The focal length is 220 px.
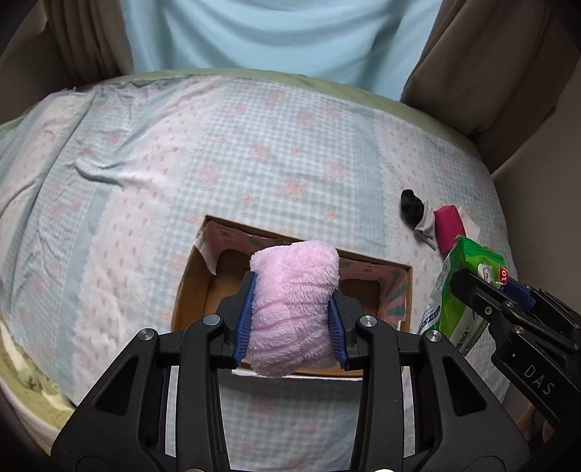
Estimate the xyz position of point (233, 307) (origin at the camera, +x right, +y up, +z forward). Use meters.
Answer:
(-0.023, -0.034, 0.083)

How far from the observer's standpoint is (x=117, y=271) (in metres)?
0.329

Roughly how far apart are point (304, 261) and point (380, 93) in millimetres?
1008

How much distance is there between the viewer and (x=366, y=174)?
19.17 inches

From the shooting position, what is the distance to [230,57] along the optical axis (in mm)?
761

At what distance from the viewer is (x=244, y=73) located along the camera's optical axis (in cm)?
58.5

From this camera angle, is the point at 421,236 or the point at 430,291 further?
the point at 421,236

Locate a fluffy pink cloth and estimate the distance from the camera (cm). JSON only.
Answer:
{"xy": [294, 305], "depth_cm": 9.5}

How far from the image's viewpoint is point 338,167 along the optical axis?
483 millimetres

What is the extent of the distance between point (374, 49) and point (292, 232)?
826mm

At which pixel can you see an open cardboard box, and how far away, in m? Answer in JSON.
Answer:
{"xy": [193, 291], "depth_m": 0.280}

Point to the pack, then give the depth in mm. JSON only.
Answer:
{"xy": [448, 309], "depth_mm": 124}

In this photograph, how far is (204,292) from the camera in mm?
325

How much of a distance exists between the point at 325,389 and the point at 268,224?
1.042 ft

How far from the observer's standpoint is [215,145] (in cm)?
46.7

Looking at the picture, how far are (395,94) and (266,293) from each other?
40.88 inches

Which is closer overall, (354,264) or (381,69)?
(354,264)

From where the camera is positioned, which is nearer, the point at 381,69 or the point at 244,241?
the point at 244,241

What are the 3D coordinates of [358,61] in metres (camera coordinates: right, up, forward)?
(0.279, 0.667, 0.728)

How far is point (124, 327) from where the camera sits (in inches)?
11.41
